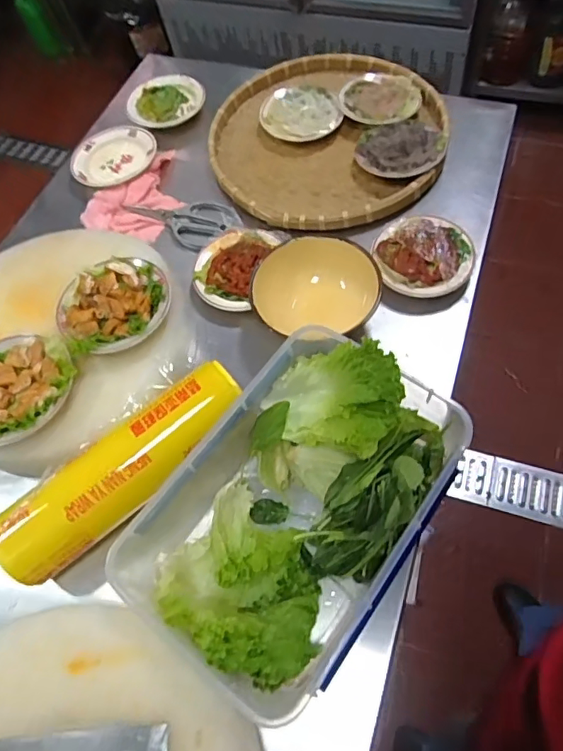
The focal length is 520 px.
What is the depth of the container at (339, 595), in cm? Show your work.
Endpoints: (457, 401), (219, 682)
Actual span ≈ 41.7 cm
Apparent span = √((457 - 219)² + (682 - 401)²) = 368 px
Depth = focal length × actual span / apparent span = 520 × 41.7 / 368 = 58.9 cm
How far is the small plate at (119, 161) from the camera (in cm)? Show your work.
Endpoints: (70, 173), (156, 141)
Actual span ≈ 16.4 cm
Apparent span = √((156 - 70)² + (173 - 141)²) = 92 px
Depth = focal length × actual span / apparent span = 520 × 16.4 / 92 = 92.7 cm
